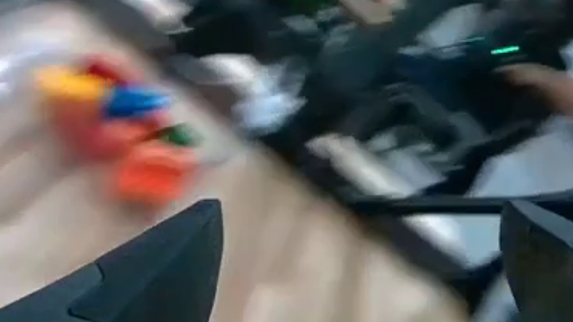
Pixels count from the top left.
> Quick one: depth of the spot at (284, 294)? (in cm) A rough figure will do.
55 centimeters.
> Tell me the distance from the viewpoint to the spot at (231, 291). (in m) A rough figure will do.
0.51 meters.
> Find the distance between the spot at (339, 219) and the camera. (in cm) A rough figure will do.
70 centimeters.
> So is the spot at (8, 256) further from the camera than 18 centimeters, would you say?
Yep.
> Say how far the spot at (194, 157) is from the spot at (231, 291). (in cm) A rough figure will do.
17 centimeters.
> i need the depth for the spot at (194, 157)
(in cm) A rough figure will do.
61 centimeters.
